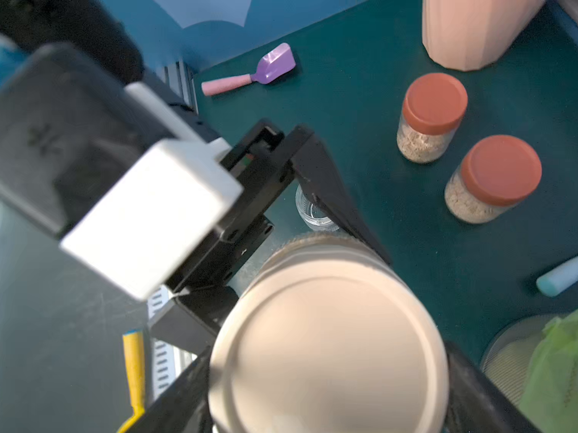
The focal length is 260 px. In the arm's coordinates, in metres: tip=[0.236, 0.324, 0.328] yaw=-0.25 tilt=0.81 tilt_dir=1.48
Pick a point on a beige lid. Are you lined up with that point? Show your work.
Beige lid: at (326, 368)
Going straight down, the gripper lands at: (322, 360)
Offset right in the picture: about 0.002 m
Offset up in the picture: about 0.000 m
Picture right, in the arm's axes = (cos(yaw), sin(yaw)) = (cos(-0.25), sin(-0.25)) = (0.969, -0.247)
Picture up, in the arm's axes = (-sin(yaw), cos(yaw)) = (0.247, 0.969)
Move = offset right * picture right + offset up * picture up = 0.002 * (0.969, -0.247) + 0.000 * (0.247, 0.969) = (0.002, 0.000) m
Goal = tip + move = (0.236, 0.324) + (0.002, 0.000) = (0.238, 0.324) m
Distance to move = sqrt(0.002^2 + 0.000^2) = 0.002 m
Lined up (within 0.02 m)? 0.002 < 0.02, so yes
